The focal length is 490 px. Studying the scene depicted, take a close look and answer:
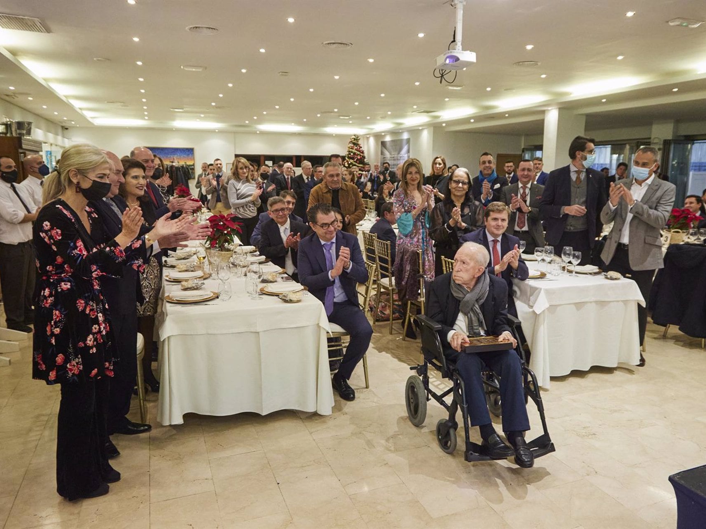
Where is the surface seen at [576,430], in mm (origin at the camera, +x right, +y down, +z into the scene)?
(1494, 1111, 3222)

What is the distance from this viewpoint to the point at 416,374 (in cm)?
341

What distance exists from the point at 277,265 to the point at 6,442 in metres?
2.39

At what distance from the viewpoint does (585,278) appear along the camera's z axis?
4010 millimetres

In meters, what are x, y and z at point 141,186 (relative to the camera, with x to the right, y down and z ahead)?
(-1.45, -0.54, 3.42)

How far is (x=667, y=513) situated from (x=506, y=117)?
48.8ft

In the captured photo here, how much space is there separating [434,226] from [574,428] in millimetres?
2264

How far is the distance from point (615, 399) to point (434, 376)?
139 cm

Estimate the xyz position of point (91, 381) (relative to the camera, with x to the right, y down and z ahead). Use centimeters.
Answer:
(-128, 57, 244)

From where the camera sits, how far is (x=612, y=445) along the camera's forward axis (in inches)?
120

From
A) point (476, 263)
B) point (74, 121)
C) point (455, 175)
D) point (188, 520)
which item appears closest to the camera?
point (188, 520)

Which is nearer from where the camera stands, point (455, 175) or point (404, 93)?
point (455, 175)

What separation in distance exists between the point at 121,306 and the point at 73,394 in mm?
598

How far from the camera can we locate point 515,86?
11482 mm

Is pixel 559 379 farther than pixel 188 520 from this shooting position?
Yes

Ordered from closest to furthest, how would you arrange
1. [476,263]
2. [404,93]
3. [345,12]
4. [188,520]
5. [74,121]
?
1. [188,520]
2. [476,263]
3. [345,12]
4. [404,93]
5. [74,121]

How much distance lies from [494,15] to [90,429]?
6.31m

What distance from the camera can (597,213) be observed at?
4.57 meters

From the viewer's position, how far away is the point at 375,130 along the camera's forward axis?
2346 cm

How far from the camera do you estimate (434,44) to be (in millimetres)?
7803

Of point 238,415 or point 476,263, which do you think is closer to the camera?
point 476,263

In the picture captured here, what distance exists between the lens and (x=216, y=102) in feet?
49.1

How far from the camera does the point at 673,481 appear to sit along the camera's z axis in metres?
1.25
